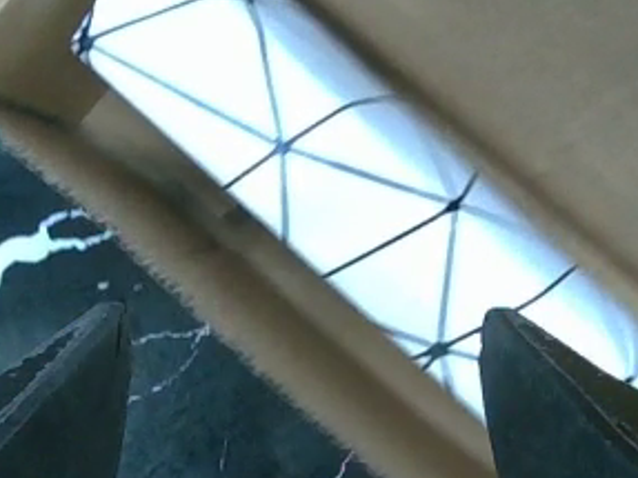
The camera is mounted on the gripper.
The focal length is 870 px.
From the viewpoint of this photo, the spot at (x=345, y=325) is 9.2 in away.
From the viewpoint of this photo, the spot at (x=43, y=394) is 4.1 in away.
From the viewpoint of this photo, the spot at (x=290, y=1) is 7.7 in away.
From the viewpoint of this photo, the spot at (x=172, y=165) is 9.1 in away.
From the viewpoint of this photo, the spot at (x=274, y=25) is 7.4 in away.
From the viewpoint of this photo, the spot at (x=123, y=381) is 5.6 in away.
